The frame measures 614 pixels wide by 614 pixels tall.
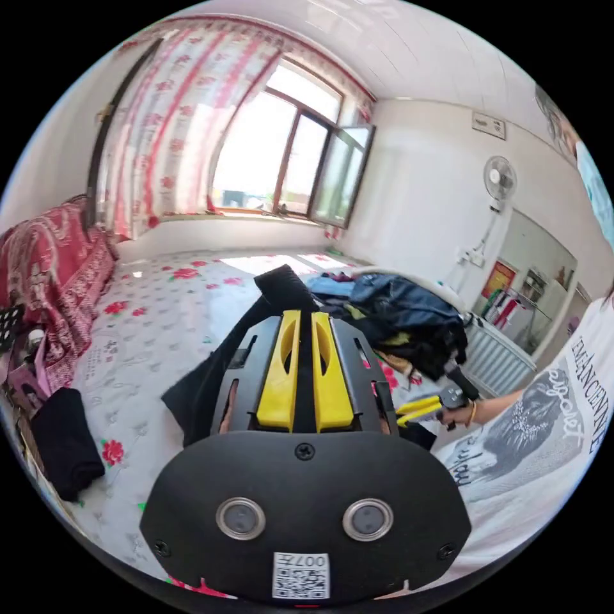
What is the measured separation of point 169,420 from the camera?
0.36m

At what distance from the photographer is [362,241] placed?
237.9cm

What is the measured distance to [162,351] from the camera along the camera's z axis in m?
0.55

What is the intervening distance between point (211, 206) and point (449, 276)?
8.748ft

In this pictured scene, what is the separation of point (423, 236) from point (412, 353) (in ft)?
5.87

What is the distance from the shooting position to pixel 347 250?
2.58m

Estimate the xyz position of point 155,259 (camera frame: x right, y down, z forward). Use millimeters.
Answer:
(-1327, -446, 1172)

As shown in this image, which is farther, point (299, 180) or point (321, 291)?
point (299, 180)

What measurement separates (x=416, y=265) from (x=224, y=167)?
8.094 ft

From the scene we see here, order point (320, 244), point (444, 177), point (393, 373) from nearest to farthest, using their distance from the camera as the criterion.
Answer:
point (393, 373) < point (444, 177) < point (320, 244)

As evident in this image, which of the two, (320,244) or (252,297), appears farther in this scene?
(320,244)

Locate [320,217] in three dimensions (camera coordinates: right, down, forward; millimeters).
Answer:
(162, -1340, 2343)

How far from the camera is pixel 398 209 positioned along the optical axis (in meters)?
1.90

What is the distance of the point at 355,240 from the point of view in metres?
2.44

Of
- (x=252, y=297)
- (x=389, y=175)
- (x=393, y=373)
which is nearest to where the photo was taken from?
(x=393, y=373)

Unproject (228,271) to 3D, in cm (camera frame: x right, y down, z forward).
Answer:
(-62.0, -30.9, 127.9)

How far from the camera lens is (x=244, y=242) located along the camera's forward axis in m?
1.72

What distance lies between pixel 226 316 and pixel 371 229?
2205 mm

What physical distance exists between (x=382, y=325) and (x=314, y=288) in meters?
0.55

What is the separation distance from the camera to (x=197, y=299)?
893 mm

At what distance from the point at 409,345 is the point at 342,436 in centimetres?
89.6

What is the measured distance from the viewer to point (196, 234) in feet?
4.40

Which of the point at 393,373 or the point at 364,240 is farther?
the point at 364,240
